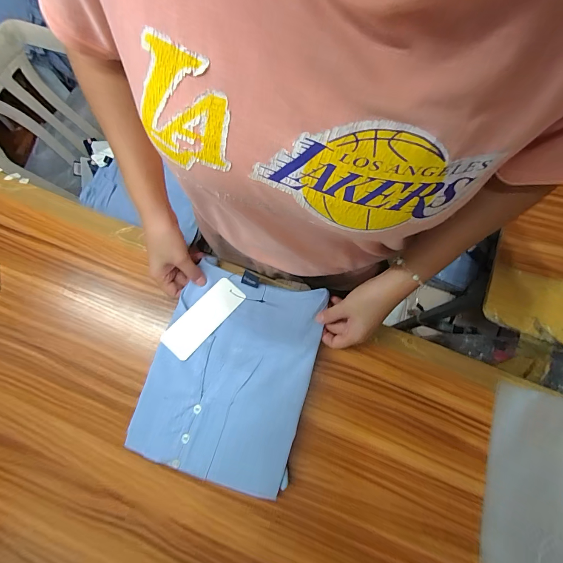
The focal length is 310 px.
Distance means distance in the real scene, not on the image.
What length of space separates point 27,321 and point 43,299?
0.125ft

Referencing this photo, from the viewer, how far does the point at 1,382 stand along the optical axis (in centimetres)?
44.6

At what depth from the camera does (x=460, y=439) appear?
0.403m

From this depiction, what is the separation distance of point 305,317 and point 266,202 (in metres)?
0.226

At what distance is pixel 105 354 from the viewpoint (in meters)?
0.455

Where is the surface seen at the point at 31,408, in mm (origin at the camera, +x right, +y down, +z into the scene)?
(-355, 180, 436)

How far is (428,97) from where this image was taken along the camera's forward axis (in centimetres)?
14.4

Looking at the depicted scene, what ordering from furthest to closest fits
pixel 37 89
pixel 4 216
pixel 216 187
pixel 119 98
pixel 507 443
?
1. pixel 37 89
2. pixel 4 216
3. pixel 507 443
4. pixel 119 98
5. pixel 216 187

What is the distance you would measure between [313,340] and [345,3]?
34.3 cm

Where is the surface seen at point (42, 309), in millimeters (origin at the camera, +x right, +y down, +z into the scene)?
(-370, 43, 475)

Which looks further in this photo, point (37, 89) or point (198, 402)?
point (37, 89)

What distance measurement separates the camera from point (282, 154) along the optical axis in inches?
7.24

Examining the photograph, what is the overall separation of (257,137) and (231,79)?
32mm

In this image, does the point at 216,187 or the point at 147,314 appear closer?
the point at 216,187

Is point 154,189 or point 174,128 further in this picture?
point 154,189

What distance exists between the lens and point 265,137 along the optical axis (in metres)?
0.180

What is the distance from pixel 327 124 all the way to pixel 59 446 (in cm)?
52.1

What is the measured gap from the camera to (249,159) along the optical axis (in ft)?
0.631

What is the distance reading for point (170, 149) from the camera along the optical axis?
0.206 meters

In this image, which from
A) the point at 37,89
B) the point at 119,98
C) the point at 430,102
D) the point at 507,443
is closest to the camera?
the point at 430,102

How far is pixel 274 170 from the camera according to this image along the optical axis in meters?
0.194

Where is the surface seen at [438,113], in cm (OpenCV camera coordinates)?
(7.5, -8.0, 14.6)

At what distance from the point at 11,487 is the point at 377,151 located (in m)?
0.589
